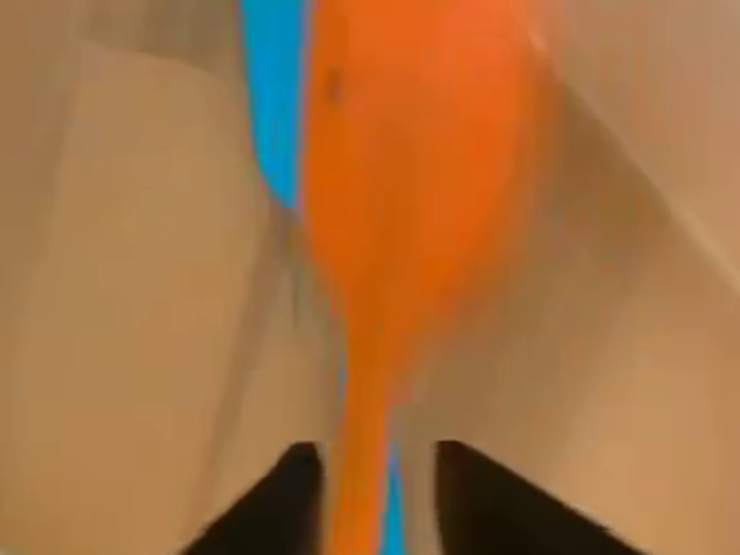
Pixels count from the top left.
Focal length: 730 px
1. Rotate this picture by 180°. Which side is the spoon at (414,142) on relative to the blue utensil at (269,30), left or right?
left
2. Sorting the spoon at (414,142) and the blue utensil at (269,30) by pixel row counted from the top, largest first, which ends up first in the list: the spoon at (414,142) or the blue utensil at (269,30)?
the spoon
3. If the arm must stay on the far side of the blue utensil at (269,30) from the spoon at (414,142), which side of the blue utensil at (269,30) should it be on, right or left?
left
